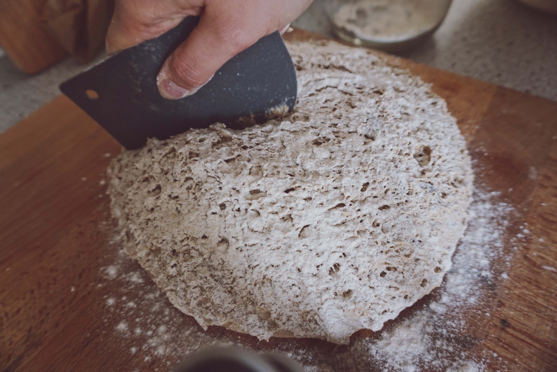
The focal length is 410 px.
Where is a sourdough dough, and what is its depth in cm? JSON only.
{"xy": [303, 203], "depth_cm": 22.0}
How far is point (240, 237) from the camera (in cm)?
22.2
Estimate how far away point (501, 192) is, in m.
0.28
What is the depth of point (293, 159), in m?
0.23
